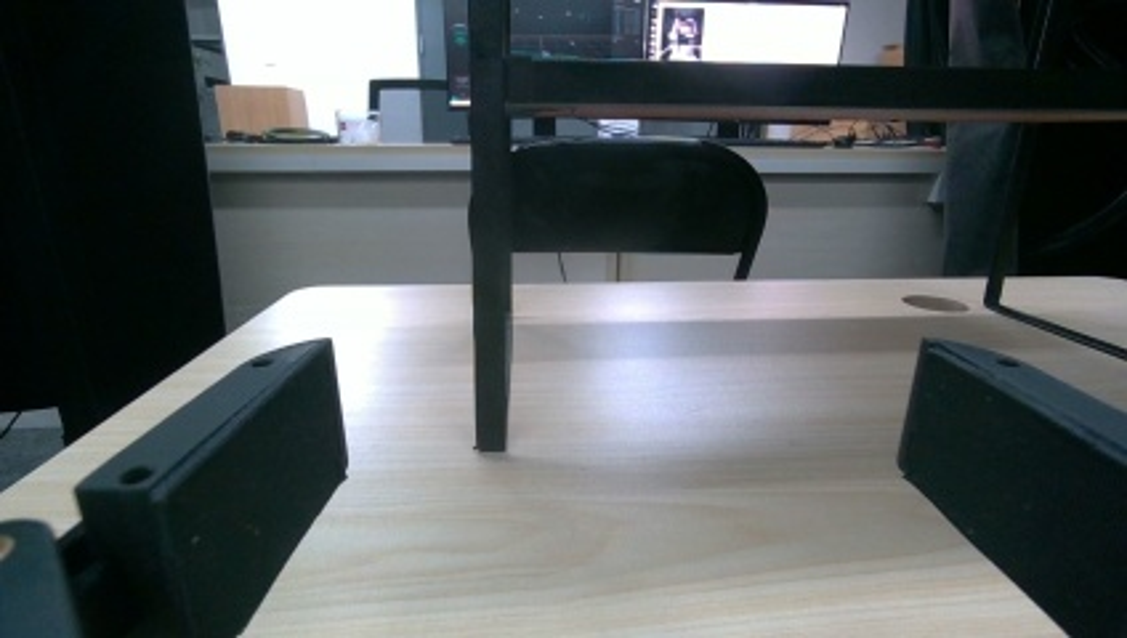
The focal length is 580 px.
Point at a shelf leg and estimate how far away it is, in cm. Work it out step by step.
Location: (490, 267)
Opposite edges: (469, 225), (511, 225)
Apparent span = 511 - 469 = 42 px
Physical span ≈ 1.8 cm
Depth = focal length × physical span / apparent span = 580 × 1.8 / 42 = 24.9 cm
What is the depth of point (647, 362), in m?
0.40
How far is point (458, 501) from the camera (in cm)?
24.7
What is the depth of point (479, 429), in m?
0.28
